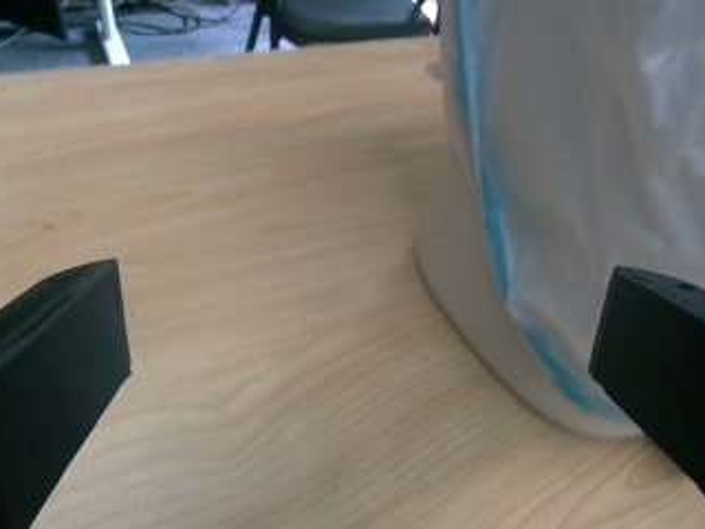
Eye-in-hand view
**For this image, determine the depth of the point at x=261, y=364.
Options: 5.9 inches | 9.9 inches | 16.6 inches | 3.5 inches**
9.9 inches

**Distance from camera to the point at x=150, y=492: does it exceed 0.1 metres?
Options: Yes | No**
Yes

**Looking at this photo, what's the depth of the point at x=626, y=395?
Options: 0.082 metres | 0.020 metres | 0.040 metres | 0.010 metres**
0.082 metres

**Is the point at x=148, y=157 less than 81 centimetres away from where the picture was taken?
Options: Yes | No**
Yes

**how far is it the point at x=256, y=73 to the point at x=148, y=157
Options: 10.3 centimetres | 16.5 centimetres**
16.5 centimetres

